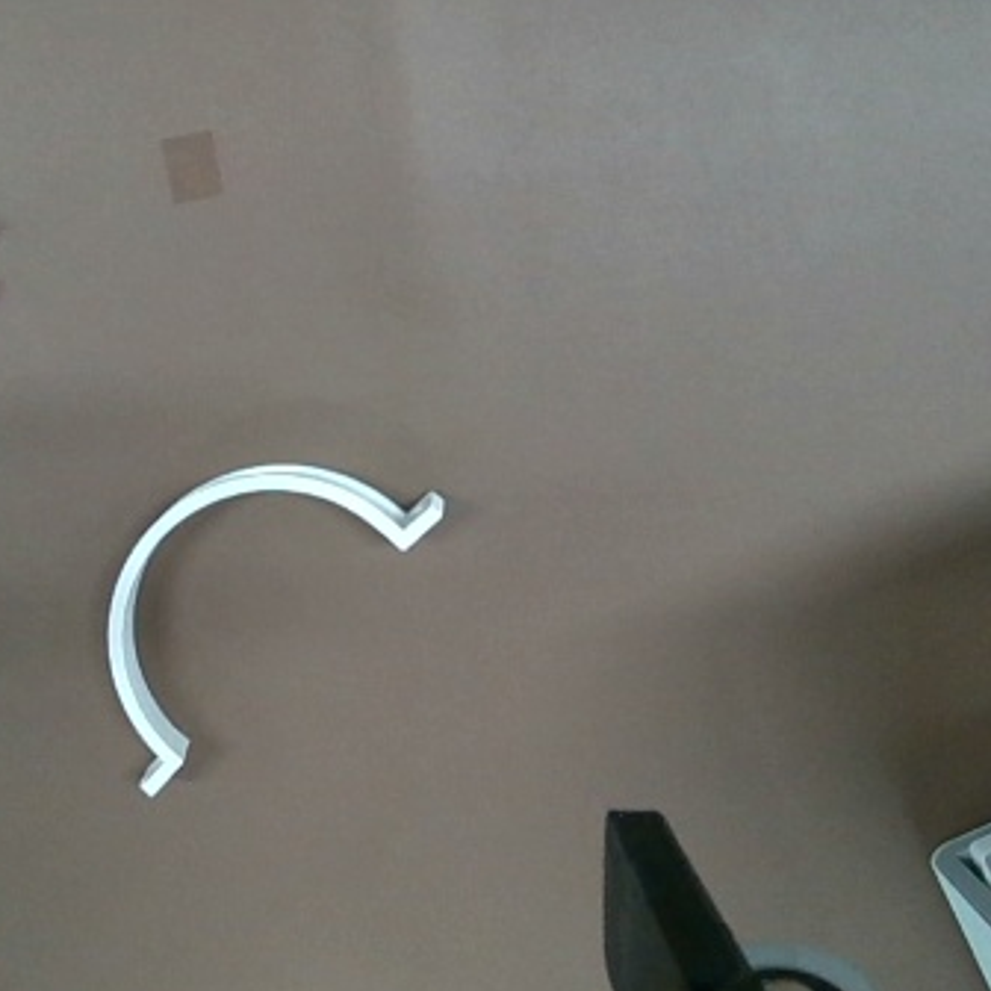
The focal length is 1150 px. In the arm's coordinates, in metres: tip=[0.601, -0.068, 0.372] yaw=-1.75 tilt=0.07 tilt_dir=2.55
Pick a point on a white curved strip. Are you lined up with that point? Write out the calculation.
White curved strip: at (358, 496)
Where the gripper would land: (347, 412)
Error right in the picture ~ 0.004 m
Error up in the picture ~ -0.037 m
Picture right, in the arm's axes = (cos(yaw), sin(yaw)) = (cos(-1.75), sin(-1.75)) = (-0.178, -0.984)
Picture up, in the arm's axes = (-sin(yaw), cos(yaw)) = (0.984, -0.178)
Move = error right * picture right + error up * picture up = 0.004 * (-0.178, -0.984) + (-0.037) * (0.984, -0.178) = (-0.037, 0.003) m
Goal = tip + move = (0.601, -0.068) + (-0.037, 0.003) = (0.564, -0.065) m
Distance to move = sqrt((-0.037)**2 + 0.003**2) = 0.037 m
Lined up (within 0.02 m)? 0.037 >= 0.02, so no
